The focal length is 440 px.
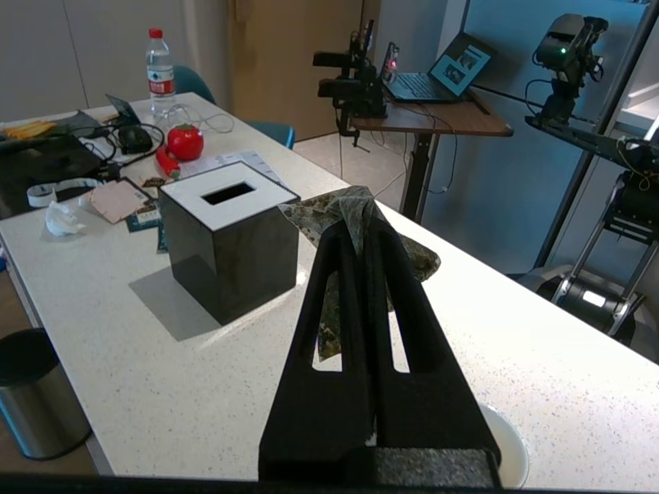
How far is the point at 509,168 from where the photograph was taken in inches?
65.55

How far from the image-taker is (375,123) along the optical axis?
4.520 ft

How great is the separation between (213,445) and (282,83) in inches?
109.28

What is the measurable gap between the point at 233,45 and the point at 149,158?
72.56 inches

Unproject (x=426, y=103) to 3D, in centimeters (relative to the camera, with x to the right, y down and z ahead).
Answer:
(33.1, -49.2, 150.8)

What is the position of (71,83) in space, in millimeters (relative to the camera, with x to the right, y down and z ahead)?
(-1219, -774, 2041)

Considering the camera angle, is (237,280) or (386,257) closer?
(386,257)

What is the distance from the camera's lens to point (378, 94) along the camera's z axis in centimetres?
139.1

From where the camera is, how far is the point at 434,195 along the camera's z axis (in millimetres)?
2007

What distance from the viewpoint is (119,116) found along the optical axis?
3.832ft

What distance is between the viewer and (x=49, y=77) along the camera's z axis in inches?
77.63

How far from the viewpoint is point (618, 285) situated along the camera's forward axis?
4.033ft

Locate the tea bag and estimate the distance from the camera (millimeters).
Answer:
(355,206), 122 millimeters

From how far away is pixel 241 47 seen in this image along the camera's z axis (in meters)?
2.593

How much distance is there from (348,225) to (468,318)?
555 millimetres

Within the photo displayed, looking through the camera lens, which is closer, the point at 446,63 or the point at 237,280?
the point at 237,280

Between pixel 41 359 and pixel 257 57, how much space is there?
2157 mm

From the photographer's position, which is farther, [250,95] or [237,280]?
[250,95]
